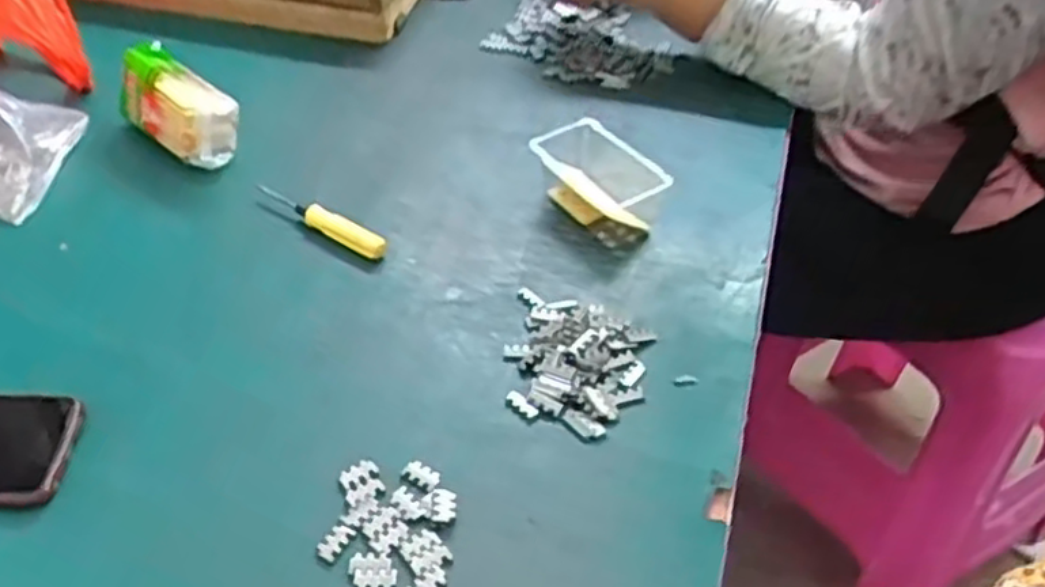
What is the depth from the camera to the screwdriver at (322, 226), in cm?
64.9
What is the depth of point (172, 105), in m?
0.689
